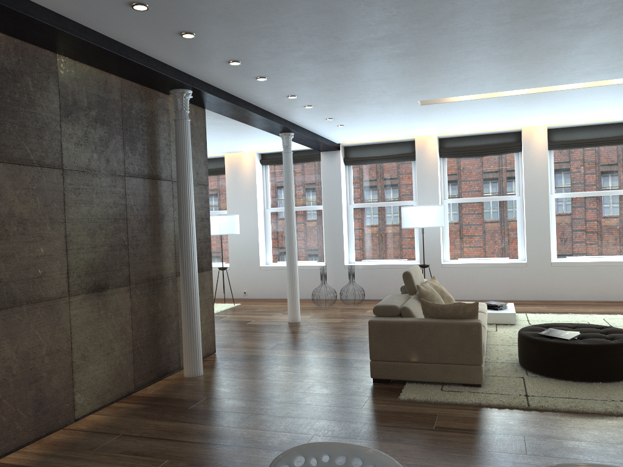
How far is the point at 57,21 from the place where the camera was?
12.0ft

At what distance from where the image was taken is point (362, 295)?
983 cm

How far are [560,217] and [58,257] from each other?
830 cm

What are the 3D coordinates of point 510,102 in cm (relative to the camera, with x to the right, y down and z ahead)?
(263, -173, 713)

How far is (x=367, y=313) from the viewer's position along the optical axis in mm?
8802

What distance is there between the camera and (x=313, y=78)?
5555mm

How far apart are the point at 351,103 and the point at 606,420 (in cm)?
449

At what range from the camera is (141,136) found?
17.1 feet

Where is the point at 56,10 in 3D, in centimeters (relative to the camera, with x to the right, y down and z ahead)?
(-170, -150, 361)

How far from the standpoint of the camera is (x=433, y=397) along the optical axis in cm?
444

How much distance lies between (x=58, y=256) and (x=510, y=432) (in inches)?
140

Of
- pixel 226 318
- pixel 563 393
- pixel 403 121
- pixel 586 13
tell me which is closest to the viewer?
pixel 586 13

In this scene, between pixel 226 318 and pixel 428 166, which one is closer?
pixel 226 318

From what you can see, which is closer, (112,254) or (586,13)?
(586,13)

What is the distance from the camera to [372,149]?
10.5 meters

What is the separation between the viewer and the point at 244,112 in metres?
6.62

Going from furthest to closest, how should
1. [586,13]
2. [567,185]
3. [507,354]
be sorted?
[567,185] > [507,354] > [586,13]

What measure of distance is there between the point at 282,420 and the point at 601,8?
12.8 ft

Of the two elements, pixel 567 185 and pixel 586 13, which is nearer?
pixel 586 13

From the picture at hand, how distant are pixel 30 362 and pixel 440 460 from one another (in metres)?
2.92

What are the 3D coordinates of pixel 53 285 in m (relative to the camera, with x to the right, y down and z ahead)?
(-1.96, 0.40, 4.11)

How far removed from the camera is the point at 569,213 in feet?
31.0

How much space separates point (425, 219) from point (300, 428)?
5398 millimetres
